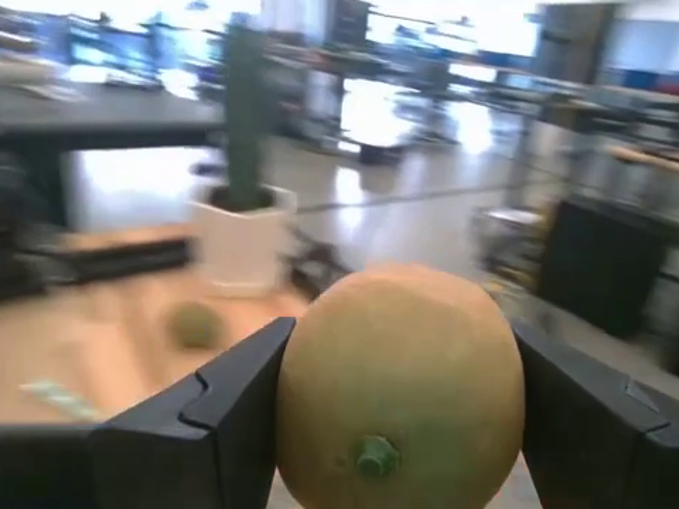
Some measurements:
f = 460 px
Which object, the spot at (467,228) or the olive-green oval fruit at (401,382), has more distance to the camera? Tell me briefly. The spot at (467,228) is more distant.
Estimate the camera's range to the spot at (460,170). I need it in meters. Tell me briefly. The depth is 4.54 meters.
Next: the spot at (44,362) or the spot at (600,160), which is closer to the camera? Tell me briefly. The spot at (44,362) is closer.
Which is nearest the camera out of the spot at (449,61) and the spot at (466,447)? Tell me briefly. That would be the spot at (466,447).
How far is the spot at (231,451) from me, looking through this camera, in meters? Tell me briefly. Close to 0.07 meters.
